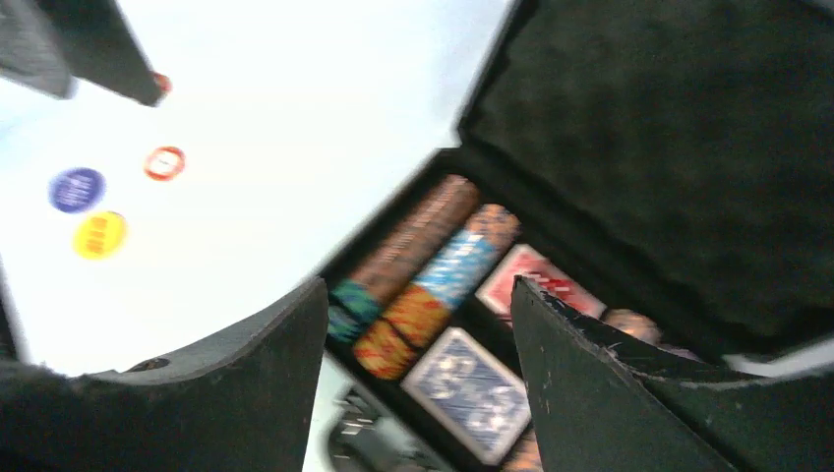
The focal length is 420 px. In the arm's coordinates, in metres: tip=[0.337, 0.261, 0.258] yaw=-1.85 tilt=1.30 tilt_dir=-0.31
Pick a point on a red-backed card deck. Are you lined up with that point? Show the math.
Red-backed card deck: at (525, 263)
Going straight down, the gripper lands at: (397, 360)
Gap right in the picture ≈ 0.115 m
Gap up in the picture ≈ 0.088 m
Picture right, in the arm's axes = (cos(yaw), sin(yaw)) = (cos(-1.85), sin(-1.85)) = (-0.276, -0.961)
Picture up, in the arm's axes = (-sin(yaw), cos(yaw)) = (0.961, -0.276)
Move = gap right × picture right + gap up × picture up = 0.115 × (-0.276, -0.961) + 0.088 × (0.961, -0.276) = (0.053, -0.135) m
New position = tip + move = (0.337, 0.261) + (0.053, -0.135) = (0.390, 0.126) m
Length of the move = √(0.053² + (-0.135)²) = 0.145 m
Lined up (within 0.02 m)? 0.145 ≥ 0.02, so no
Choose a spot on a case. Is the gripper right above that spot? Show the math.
Case: at (647, 122)
Going straight down, the gripper lands at: (397, 360)
Gap right in the picture ≈ 0.172 m
Gap up in the picture ≈ 0.151 m
Picture right, in the arm's axes = (cos(yaw), sin(yaw)) = (cos(-1.85), sin(-1.85)) = (-0.276, -0.961)
Picture up, in the arm's axes = (-sin(yaw), cos(yaw)) = (0.961, -0.276)
Move = gap right × picture right + gap up × picture up = 0.172 × (-0.276, -0.961) + 0.151 × (0.961, -0.276) = (0.098, -0.207) m
New position = tip + move = (0.337, 0.261) + (0.098, -0.207) = (0.435, 0.054) m
Length of the move = √(0.098² + (-0.207)²) = 0.229 m
Lined up (within 0.02 m)? 0.229 ≥ 0.02, so no
